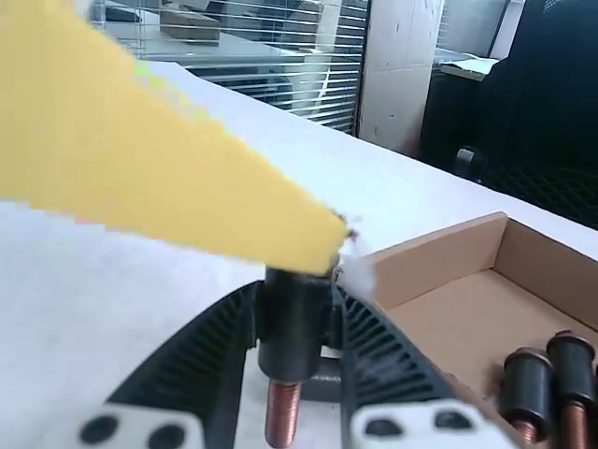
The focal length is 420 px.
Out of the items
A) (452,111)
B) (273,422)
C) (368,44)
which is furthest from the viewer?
(452,111)

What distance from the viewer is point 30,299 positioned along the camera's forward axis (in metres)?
0.224

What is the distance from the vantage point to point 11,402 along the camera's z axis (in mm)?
174

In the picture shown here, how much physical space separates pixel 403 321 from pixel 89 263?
7.51 inches

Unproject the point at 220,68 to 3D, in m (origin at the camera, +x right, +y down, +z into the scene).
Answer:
(-0.198, -0.351, 0.952)

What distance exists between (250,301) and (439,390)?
55 mm

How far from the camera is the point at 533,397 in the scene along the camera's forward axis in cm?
18.1

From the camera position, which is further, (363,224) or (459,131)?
(459,131)

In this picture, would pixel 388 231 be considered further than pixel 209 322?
Yes

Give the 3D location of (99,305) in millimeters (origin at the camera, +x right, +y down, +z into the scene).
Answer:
(-114, 44, 231)

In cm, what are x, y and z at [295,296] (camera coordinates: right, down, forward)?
(-0.3, 2.0, 11.7)

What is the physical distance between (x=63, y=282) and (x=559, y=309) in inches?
11.86

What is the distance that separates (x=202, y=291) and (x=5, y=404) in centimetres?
11.0

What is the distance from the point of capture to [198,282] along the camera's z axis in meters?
0.264

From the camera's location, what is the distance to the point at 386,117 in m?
1.134

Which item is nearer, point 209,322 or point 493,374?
point 209,322

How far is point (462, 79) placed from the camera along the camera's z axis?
4.599ft

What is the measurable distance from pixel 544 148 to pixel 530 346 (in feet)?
1.883

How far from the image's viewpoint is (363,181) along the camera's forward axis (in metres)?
0.414

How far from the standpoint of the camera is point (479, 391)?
0.201 m

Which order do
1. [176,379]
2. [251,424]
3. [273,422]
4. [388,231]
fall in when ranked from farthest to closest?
[388,231] → [251,424] → [273,422] → [176,379]

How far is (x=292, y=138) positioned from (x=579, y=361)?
0.367m

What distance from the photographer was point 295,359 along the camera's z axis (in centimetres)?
12.4
